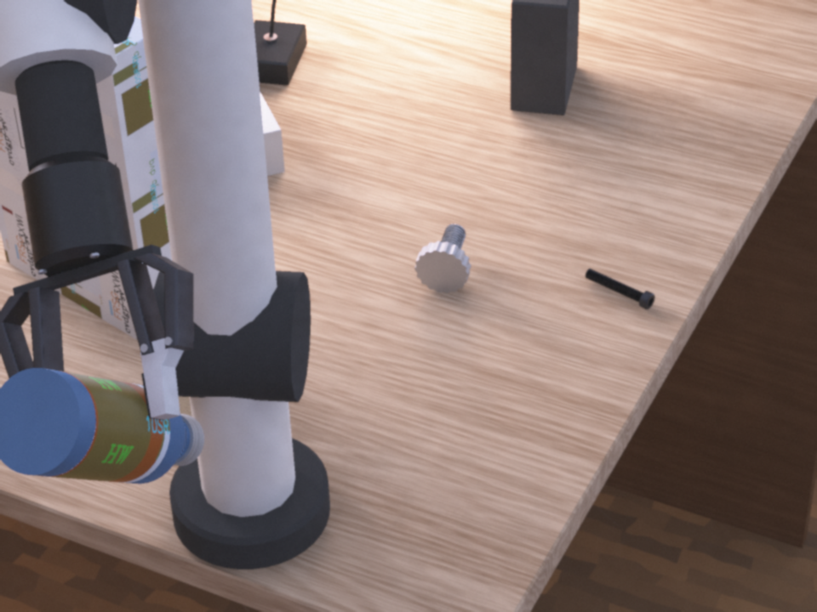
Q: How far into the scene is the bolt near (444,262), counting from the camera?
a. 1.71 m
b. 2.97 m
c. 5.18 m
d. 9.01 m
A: a
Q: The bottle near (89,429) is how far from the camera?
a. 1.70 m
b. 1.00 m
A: b
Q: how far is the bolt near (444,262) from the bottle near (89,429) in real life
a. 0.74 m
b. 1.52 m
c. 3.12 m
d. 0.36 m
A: a
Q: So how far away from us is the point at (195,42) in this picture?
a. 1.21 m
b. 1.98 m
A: a
